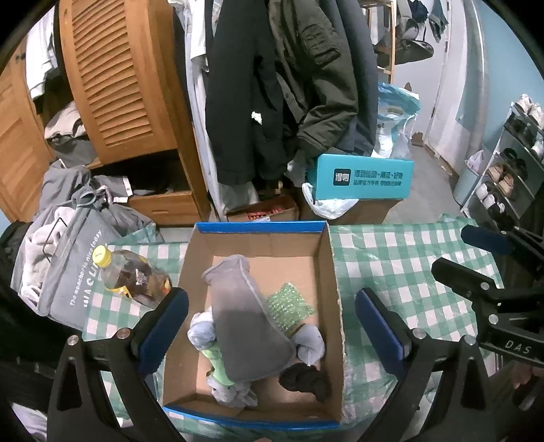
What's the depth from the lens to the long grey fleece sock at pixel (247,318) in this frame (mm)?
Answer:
290 mm.
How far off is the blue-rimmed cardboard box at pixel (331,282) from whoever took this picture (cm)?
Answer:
29.2 cm.
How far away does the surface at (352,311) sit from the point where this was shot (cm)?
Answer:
33.8 cm.
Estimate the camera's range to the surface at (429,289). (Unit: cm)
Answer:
36.2 cm.
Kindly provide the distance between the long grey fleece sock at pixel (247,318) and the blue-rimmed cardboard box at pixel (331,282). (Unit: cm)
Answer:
13.7 cm.
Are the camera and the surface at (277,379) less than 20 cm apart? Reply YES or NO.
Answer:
NO.
